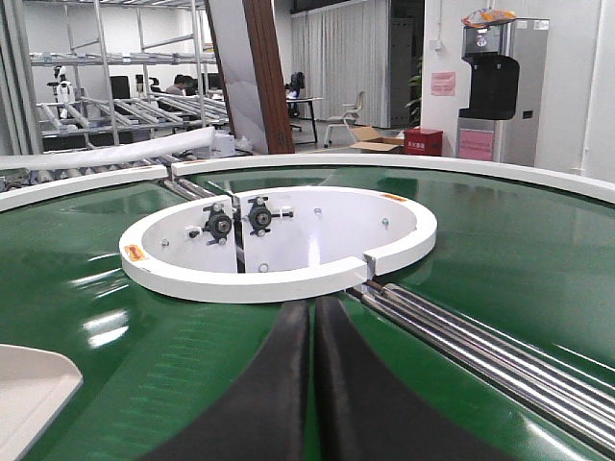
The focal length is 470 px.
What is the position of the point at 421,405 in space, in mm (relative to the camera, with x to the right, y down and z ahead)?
(18, 30, 77)

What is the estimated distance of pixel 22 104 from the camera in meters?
2.313

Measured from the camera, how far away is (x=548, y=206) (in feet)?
3.819

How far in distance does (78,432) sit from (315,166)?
4.572 feet

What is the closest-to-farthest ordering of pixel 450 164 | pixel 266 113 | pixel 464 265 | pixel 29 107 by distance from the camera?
1. pixel 464 265
2. pixel 450 164
3. pixel 266 113
4. pixel 29 107

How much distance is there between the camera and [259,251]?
1.256m

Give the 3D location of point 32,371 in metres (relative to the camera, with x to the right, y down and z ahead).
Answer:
(-0.319, 0.179, 0.551)

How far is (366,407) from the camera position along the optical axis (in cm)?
7.1

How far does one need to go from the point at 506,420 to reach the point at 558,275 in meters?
0.401

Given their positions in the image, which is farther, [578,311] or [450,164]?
[450,164]

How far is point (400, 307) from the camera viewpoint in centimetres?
70.3

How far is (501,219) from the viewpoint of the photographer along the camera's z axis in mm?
1090

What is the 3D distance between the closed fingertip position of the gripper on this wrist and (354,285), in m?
0.644

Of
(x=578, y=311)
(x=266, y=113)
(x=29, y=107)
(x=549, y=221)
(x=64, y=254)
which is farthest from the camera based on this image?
(x=29, y=107)

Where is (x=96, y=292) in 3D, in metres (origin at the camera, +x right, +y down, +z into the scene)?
(-0.347, 0.125, 0.779)

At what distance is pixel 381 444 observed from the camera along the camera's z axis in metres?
0.061

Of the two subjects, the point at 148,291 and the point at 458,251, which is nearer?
the point at 148,291

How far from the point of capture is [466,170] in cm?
155.6

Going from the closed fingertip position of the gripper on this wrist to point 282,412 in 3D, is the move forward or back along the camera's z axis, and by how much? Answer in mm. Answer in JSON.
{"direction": "back", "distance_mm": 51}

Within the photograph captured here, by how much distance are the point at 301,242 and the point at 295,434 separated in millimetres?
1189

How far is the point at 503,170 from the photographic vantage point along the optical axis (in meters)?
1.481

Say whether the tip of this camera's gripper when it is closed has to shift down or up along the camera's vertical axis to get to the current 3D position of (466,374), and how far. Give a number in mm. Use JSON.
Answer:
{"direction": "down", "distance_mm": 151}

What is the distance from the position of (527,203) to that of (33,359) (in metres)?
1.103

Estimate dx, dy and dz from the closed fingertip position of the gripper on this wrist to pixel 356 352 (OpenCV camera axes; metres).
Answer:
(0.009, -0.003, -0.027)

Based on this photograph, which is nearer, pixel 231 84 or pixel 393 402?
pixel 393 402

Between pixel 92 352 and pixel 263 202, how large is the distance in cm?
67.6

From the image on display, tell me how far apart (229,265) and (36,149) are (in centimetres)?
169.4
